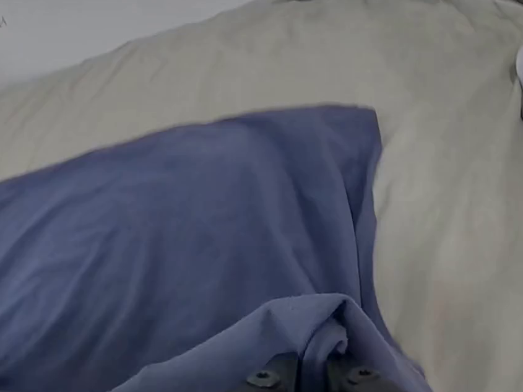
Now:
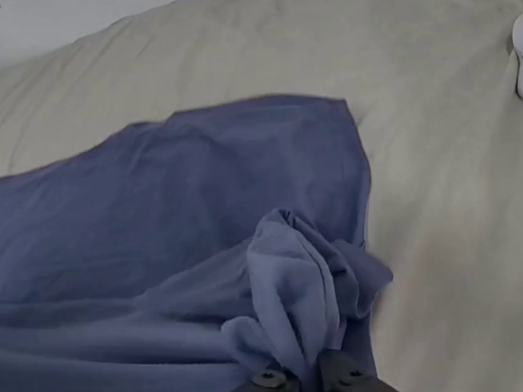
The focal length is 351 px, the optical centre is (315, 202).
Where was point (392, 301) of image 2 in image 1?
[425, 309]
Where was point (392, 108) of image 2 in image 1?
[410, 134]
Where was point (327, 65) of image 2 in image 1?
[345, 93]
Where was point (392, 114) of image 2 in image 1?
[411, 139]
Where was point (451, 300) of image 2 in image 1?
[478, 307]
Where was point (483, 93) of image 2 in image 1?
[492, 120]
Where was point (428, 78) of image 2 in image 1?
[441, 106]
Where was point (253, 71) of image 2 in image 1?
[272, 97]
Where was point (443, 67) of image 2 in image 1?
[454, 95]
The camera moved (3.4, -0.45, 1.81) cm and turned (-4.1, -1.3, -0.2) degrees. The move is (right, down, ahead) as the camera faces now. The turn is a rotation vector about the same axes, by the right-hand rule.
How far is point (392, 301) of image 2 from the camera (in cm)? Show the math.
In image 1: (425, 309)
Lens distortion: too large to triangulate
Depth ≈ 22.9 cm
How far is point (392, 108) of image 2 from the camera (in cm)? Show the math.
In image 1: (410, 134)
Lens distortion: small
Without the rotation = (410, 134) rotated by (4.1, 1.3, 0.2) degrees = (421, 107)
Disparity in x = 421 − 392 = 29 px
Pixels from centre = 421 − 315 = 106 px
Depth = (focal length × move right − pixels from centre × move ahead) ÷ disparity = (351 × 3.4 − 106 × 1.81) ÷ 29 = (1193.4 − 191.86) ÷ 29 = 1001.54 ÷ 29 = 34.5 cm
